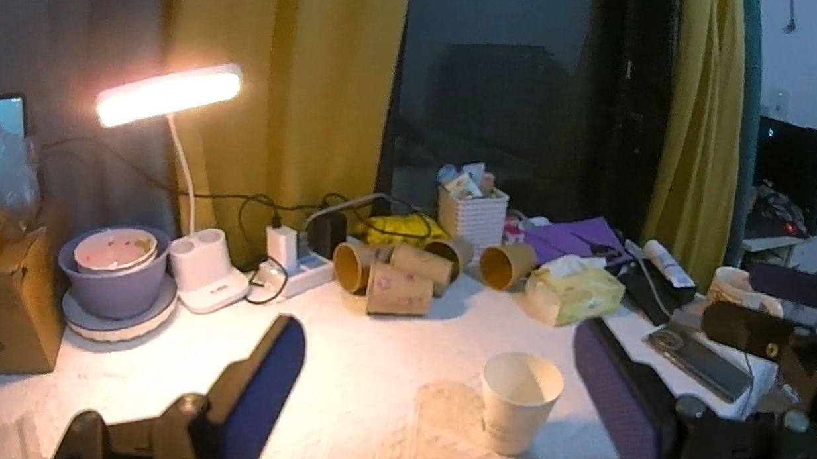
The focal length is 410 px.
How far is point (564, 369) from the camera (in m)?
0.44
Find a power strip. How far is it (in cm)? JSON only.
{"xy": [312, 271], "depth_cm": 57.2}
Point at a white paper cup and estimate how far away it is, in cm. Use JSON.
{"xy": [522, 385], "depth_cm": 35.0}
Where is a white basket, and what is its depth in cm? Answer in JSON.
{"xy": [478, 220], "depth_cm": 68.7}
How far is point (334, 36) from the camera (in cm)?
51.3
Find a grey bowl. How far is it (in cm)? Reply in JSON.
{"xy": [124, 295], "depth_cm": 36.3}
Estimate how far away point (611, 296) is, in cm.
53.9
